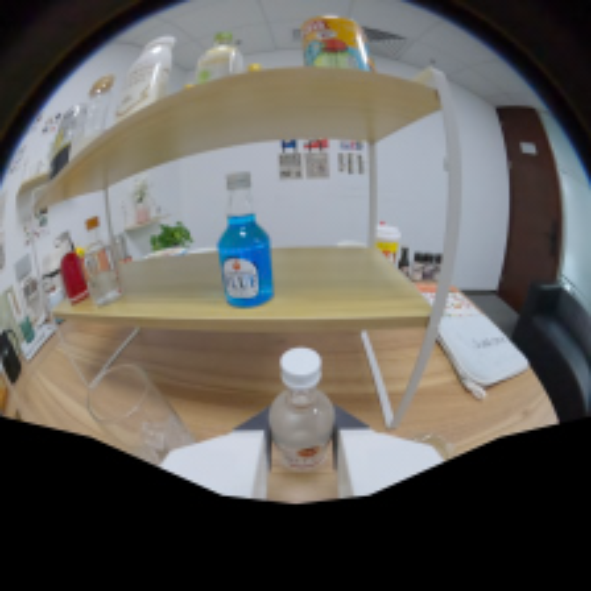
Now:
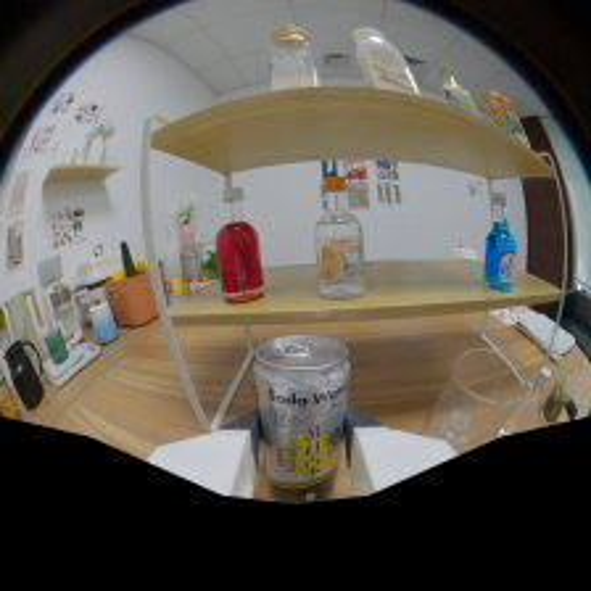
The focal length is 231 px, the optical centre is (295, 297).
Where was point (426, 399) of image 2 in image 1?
[232, 394]
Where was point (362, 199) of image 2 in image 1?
[321, 168]
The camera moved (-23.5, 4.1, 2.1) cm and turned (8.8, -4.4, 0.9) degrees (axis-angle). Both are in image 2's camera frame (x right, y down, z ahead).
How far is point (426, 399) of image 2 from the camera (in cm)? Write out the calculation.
Same point in image 1: (232, 394)
Lens distortion: too large to triangulate
Estimated depth ≈ 24.7 cm
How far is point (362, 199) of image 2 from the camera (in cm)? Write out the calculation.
Same point in image 1: (321, 168)
Lens distortion: too large to triangulate
Estimated depth ≈ 178.2 cm
